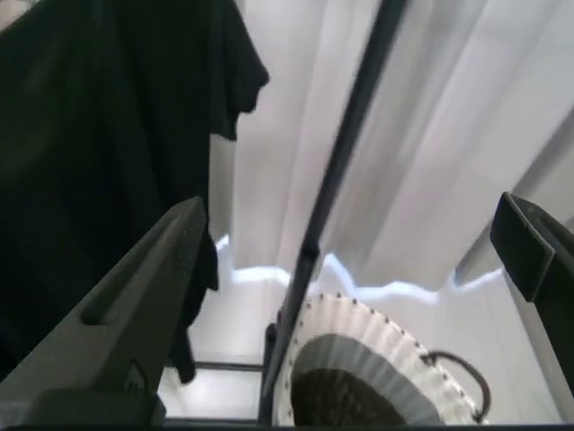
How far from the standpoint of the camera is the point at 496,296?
137.3cm

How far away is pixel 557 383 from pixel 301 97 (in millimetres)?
1229

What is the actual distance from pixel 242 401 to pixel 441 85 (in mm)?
932

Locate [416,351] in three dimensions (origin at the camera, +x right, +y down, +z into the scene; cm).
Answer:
(26.2, 27.4, 74.9)

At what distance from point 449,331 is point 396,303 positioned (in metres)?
0.20

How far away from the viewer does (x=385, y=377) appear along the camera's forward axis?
0.90 meters

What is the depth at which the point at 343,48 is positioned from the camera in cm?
71.0

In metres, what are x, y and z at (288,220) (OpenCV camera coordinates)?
(0.007, 0.015, 1.080)

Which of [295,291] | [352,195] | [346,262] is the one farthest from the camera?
[346,262]

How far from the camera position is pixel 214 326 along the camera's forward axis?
3.782ft

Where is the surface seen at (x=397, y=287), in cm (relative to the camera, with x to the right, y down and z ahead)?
(38.8, 25.3, 131.1)

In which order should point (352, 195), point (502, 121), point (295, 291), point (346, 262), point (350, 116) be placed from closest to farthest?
point (350, 116), point (295, 291), point (502, 121), point (352, 195), point (346, 262)

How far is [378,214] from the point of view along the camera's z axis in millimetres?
1053

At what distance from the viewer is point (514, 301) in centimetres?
136.5

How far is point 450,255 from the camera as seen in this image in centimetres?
122.9

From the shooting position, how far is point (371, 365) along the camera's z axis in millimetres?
911

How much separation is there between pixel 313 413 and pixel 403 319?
49.1cm

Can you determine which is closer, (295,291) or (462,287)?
(295,291)

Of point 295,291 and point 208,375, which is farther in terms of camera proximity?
point 208,375

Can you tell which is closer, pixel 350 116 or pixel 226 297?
pixel 350 116

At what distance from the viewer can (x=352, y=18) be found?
66.8 cm

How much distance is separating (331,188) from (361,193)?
0.61m

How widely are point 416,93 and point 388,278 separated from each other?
0.69 metres
